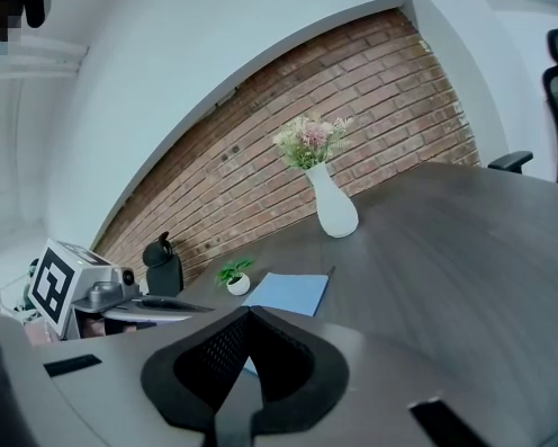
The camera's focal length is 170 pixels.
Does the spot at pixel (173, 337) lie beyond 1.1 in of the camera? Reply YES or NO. YES.
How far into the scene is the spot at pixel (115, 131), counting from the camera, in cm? 65.2 cm.
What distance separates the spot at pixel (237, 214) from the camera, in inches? 33.2 in.
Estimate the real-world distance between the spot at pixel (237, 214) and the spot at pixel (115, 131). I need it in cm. 91.5 cm.
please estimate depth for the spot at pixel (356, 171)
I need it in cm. 68.8 cm.
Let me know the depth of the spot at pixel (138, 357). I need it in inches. 1.4 in.
